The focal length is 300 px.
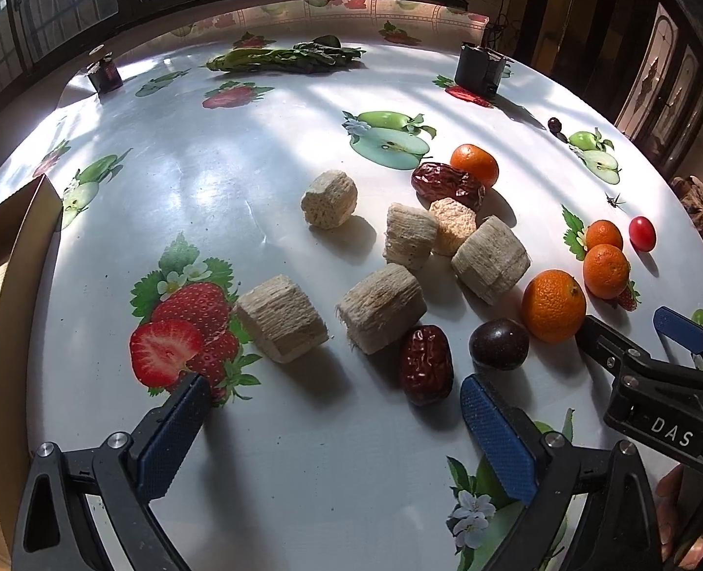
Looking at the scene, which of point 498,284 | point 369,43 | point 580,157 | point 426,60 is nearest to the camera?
point 498,284

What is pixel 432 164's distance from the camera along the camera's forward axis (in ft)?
0.524

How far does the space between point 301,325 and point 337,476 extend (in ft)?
0.192

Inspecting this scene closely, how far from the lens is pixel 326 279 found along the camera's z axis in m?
0.139

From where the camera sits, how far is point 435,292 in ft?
0.457

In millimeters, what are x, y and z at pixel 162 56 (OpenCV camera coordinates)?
(-352, -442, 360)

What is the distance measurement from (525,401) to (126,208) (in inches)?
10.17

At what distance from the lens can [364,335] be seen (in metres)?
0.107

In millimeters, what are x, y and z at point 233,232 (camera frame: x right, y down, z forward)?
(-62, -28, 150)

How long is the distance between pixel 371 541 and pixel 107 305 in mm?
167

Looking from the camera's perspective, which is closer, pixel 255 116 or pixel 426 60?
pixel 255 116

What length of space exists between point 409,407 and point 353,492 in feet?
0.132

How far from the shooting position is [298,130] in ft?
0.672

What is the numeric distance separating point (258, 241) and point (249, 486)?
0.375 feet

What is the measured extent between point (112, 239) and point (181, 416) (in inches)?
5.28

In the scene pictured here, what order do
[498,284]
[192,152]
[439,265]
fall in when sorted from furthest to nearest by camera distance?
[192,152] → [439,265] → [498,284]

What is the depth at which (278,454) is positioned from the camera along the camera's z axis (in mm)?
97

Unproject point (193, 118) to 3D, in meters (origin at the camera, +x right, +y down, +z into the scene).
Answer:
(-0.145, -0.158, 0.220)

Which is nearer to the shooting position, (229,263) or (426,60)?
(229,263)

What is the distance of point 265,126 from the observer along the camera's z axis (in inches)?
8.18

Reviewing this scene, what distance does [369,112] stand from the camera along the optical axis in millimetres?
229

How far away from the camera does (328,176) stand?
143mm
